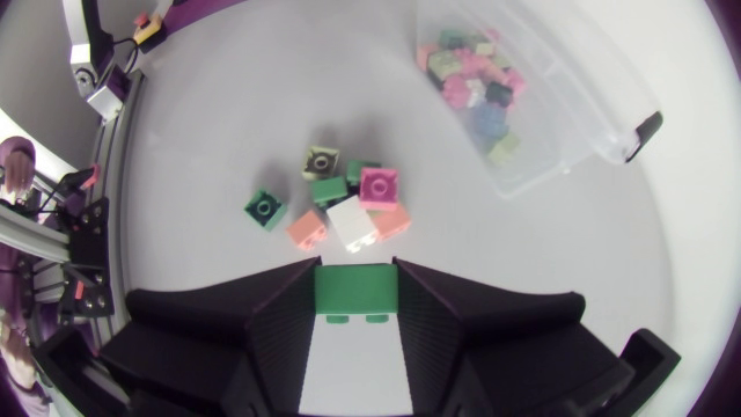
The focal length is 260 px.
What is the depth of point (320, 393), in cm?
20.3
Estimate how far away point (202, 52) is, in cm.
37.1
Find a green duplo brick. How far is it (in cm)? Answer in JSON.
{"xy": [353, 169], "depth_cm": 24.9}
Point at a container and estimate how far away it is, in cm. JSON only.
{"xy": [570, 85], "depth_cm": 11.3}
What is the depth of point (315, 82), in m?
0.329
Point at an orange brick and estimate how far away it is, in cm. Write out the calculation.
Position in the image: (307, 231)
Endpoints: (294, 242), (321, 220)
Apparent size = sqrt((321 - 294)^2 + (242 - 220)^2) = 35 px
Actual size: about 3.1 cm
Depth = focal length * actual size / apparent size = 260 * 3.1 / 35 = 23.0 cm
